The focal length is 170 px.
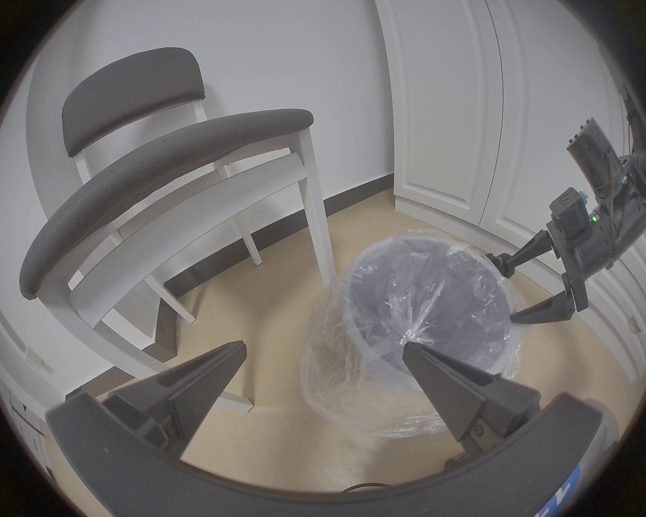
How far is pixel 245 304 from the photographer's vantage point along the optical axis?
52.7cm

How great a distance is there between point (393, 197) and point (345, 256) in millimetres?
572

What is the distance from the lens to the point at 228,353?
7.2 cm

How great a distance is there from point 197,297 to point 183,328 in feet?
0.446

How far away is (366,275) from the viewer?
0.254 m

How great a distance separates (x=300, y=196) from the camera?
0.738 meters

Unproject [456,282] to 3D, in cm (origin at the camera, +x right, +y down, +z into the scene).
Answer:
(21.9, 3.8, 24.0)

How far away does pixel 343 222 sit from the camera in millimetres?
808

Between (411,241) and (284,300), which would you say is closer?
(411,241)

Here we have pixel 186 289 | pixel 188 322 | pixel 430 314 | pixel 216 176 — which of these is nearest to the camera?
pixel 430 314

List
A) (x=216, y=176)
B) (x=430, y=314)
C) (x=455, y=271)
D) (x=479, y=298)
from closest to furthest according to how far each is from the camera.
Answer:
(x=479, y=298) < (x=455, y=271) < (x=430, y=314) < (x=216, y=176)

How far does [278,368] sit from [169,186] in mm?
633

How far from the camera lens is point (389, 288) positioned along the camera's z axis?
0.294 metres

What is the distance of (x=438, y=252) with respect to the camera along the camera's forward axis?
0.820 feet

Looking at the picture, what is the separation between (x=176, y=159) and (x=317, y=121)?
70.9 cm

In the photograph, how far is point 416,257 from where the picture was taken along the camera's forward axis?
27.0cm

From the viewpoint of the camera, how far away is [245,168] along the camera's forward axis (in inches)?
21.88

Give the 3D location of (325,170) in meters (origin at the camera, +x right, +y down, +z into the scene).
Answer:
(0.016, -0.409, 0.742)

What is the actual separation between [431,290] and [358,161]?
78.0 cm

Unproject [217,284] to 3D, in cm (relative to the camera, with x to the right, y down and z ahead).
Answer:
(-41.4, 9.7, 62.2)

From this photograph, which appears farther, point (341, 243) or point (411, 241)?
point (341, 243)

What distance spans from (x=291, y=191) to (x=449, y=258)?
0.641 meters
